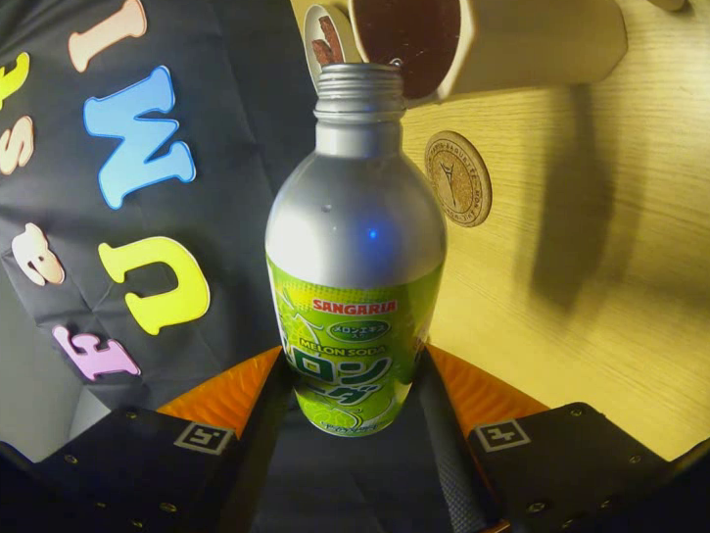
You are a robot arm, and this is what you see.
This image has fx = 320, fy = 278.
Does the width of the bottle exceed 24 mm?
Yes

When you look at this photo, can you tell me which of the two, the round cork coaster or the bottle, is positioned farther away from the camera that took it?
The round cork coaster

